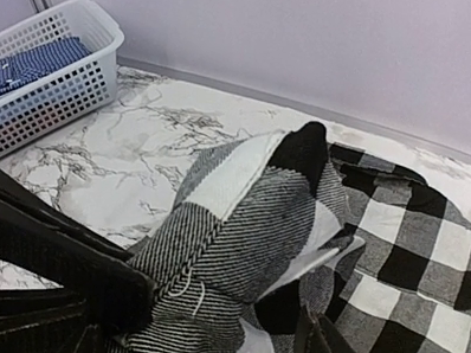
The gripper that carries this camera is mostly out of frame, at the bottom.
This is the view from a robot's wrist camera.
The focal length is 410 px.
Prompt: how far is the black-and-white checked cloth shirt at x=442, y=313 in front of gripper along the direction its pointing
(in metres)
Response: 0.127m

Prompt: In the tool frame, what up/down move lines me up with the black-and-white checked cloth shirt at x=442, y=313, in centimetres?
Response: Down by 17.6cm

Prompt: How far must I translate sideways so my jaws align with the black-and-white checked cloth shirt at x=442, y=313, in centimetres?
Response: Right by 22.3cm

